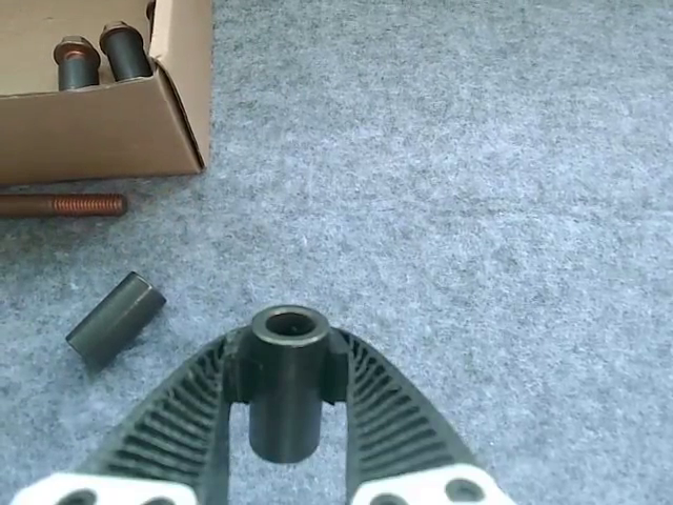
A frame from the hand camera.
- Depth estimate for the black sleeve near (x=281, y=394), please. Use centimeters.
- 11.3 centimeters
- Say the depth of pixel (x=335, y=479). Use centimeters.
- 17.0 centimeters
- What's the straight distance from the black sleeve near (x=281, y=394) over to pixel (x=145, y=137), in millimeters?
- 124 millimeters
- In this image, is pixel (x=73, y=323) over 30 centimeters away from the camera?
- no
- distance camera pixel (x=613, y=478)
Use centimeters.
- 16.6 centimeters
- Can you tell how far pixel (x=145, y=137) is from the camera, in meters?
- 0.186 meters
